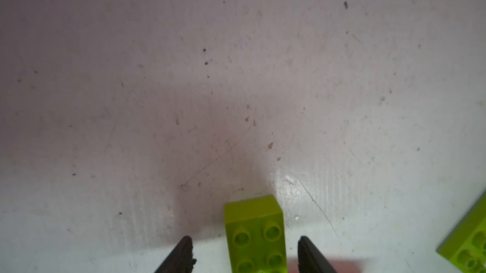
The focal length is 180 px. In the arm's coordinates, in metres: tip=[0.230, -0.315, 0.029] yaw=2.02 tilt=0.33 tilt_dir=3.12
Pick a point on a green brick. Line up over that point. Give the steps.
Green brick: at (257, 252)
Where the gripper would land: (243, 248)
Gap right in the image ≈ 0.008 m
Gap up in the image ≈ -0.004 m
Image right, in the arm's axes = (cos(yaw), sin(yaw)) = (cos(2.02), sin(2.02)) = (-0.434, 0.901)
Image up, in the arm's axes = (-sin(yaw), cos(yaw)) = (-0.901, -0.434)
Move = gap right · image right + gap up · image up = 0.008 · (-0.434, 0.901) + (-0.004) · (-0.901, -0.434) = (0.000, 0.009) m
Target = tip + move = (0.230, -0.315) + (0.000, 0.009) = (0.230, -0.306) m
Distance to move = √(0.000² + 0.009²) = 0.009 m
Already lined up (within 0.02 m)? 0.009 < 0.02, so yes
